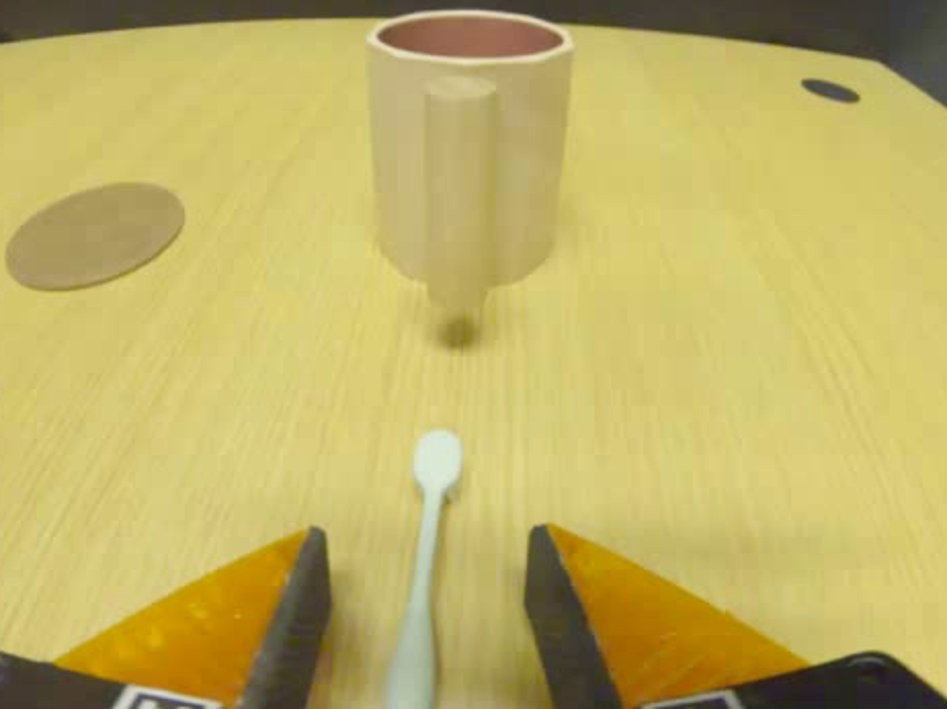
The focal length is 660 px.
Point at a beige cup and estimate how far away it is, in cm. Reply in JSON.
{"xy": [466, 150], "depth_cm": 18.4}
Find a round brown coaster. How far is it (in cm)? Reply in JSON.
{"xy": [97, 234], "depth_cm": 27.2}
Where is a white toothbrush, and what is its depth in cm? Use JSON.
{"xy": [413, 693], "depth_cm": 11.3}
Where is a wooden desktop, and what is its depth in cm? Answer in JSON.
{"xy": [861, 365], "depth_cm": 20.6}
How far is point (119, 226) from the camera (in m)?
0.28
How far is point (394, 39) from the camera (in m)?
0.24
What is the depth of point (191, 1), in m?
0.59
